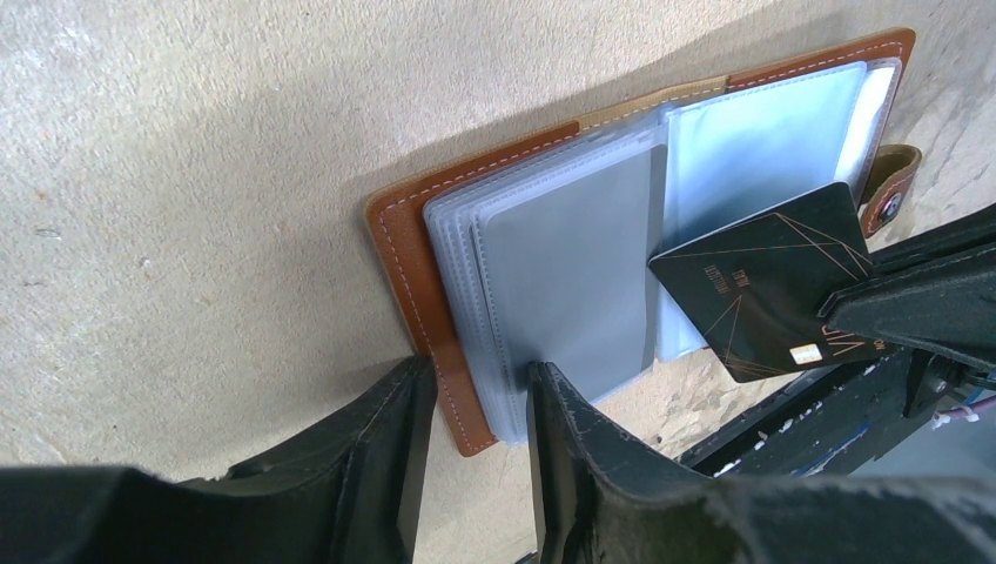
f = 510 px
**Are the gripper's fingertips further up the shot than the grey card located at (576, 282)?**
No.

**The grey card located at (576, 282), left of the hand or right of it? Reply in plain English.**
Easy: right.

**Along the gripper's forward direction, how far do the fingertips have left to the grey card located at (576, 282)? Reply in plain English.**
Close to 0.5 inches.

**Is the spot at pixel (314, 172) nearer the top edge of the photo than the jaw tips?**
Yes.

